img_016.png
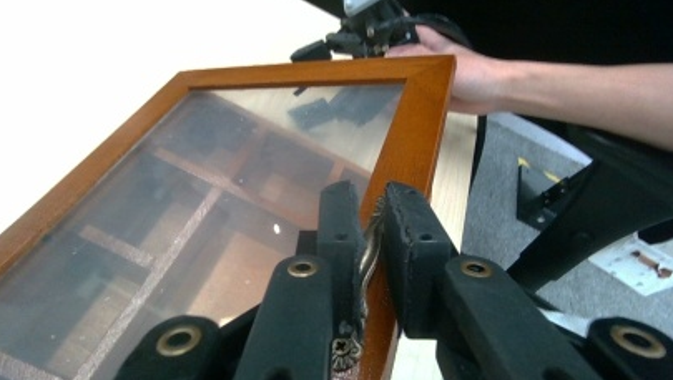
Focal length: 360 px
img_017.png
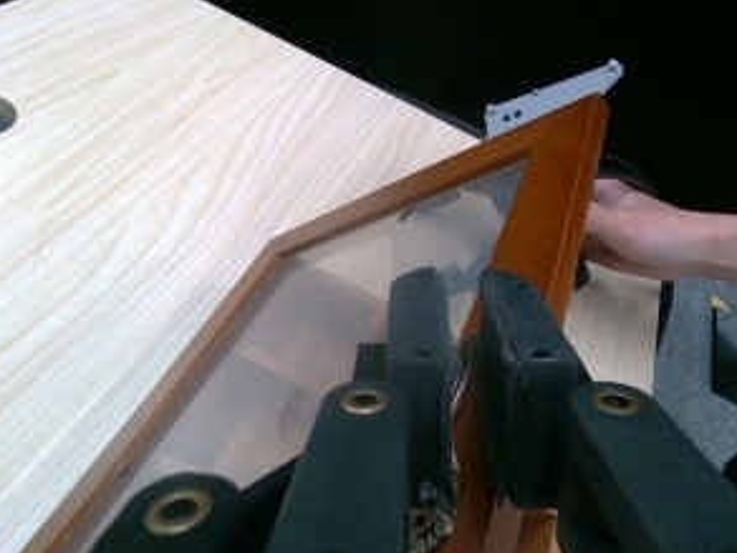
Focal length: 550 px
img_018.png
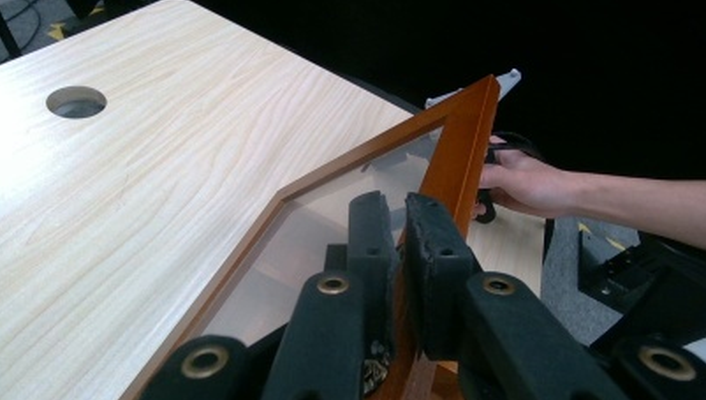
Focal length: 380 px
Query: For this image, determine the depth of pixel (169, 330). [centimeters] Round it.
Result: 28 cm
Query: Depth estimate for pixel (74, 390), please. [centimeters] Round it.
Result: 25 cm
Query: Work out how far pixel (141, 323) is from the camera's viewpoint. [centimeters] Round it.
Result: 28 cm
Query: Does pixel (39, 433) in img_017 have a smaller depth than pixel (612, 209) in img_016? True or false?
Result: True
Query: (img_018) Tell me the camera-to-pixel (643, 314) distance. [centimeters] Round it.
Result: 46 cm
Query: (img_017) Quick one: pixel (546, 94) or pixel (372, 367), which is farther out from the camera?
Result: Pixel (546, 94)
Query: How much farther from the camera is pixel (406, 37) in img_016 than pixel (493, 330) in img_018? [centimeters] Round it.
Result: 24 cm
